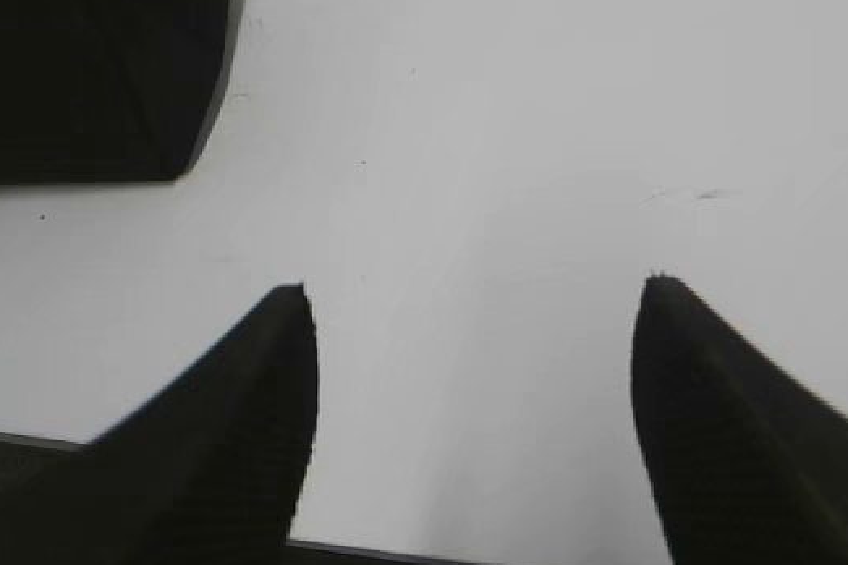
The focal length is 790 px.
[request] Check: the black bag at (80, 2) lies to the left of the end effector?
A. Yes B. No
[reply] A
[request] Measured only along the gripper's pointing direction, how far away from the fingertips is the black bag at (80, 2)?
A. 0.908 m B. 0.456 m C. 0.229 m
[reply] C
